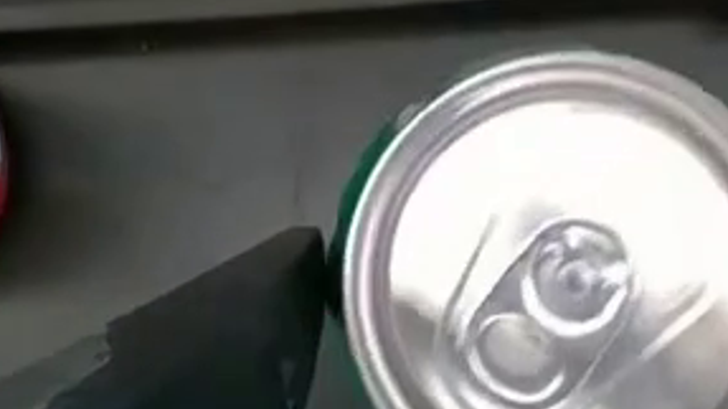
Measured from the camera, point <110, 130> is 237 millimetres away.
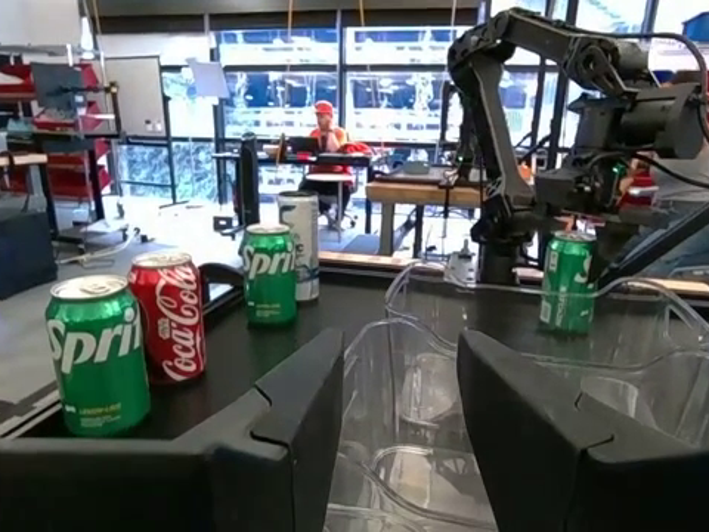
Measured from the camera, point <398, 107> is 4553 millimetres away.
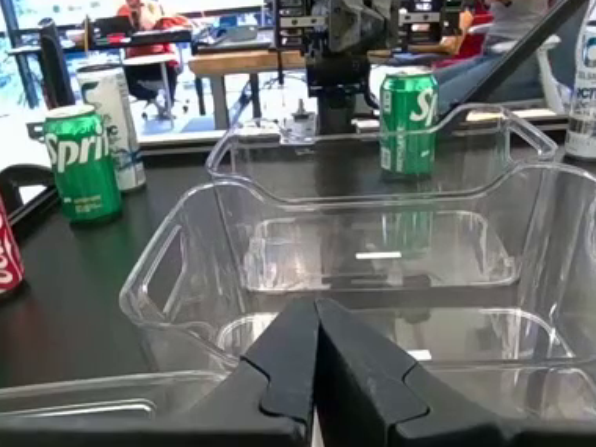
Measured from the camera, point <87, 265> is 496 millimetres away.
